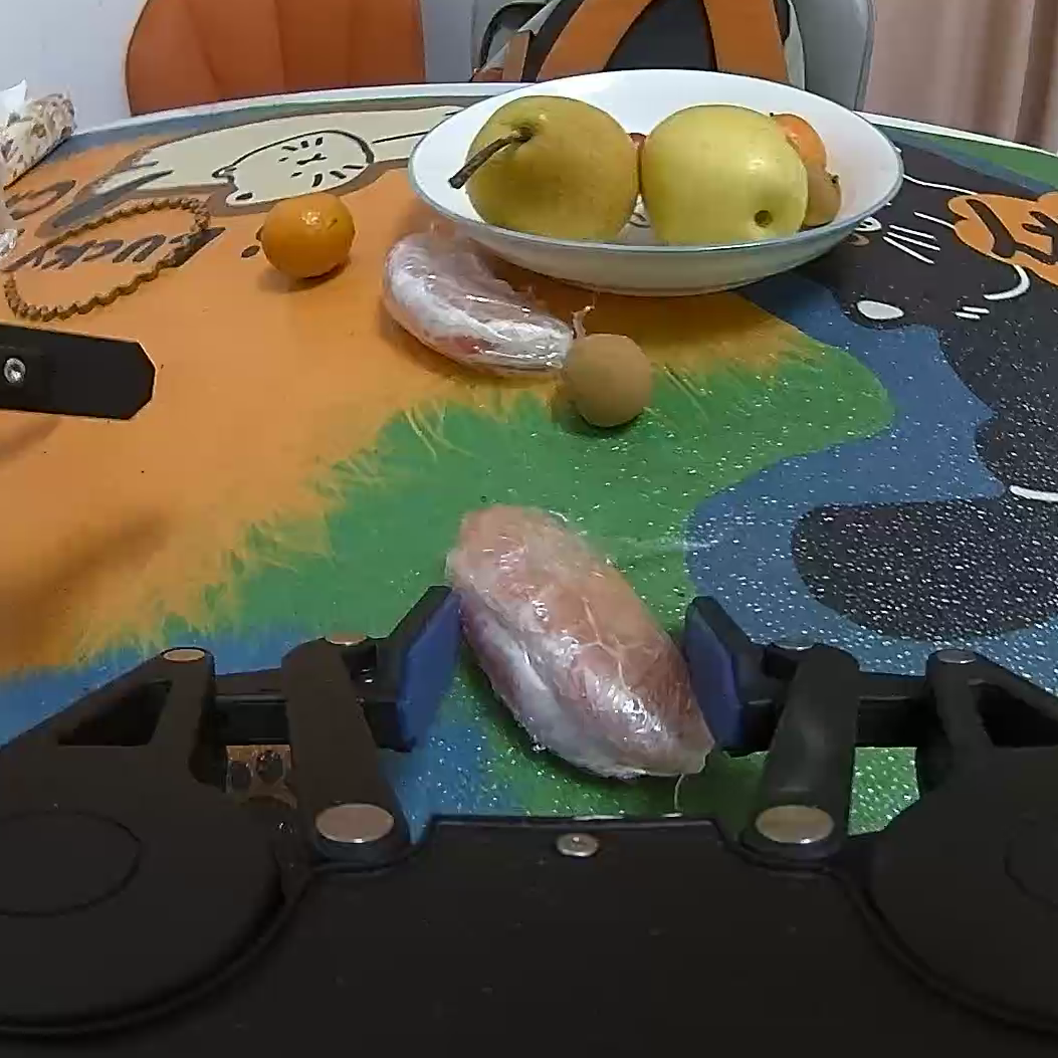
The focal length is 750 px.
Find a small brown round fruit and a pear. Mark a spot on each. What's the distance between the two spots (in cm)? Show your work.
Small brown round fruit: pixel (607, 378), depth ≈ 21.7 cm
Pear: pixel (552, 165), depth ≈ 23.0 cm
Difference across the image ≈ 7.1 cm
Depth difference = 23.0 - 21.7 = 1.3 cm
Distance = √(difference across the image² + depth difference²) = √(7.1² + 1.3²) = 7.2 cm
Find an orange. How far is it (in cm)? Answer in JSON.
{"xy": [305, 237], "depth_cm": 29.2}
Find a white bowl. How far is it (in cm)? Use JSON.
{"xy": [630, 264], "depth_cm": 23.7}
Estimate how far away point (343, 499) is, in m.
0.213
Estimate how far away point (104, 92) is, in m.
0.899
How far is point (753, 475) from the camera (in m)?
0.210
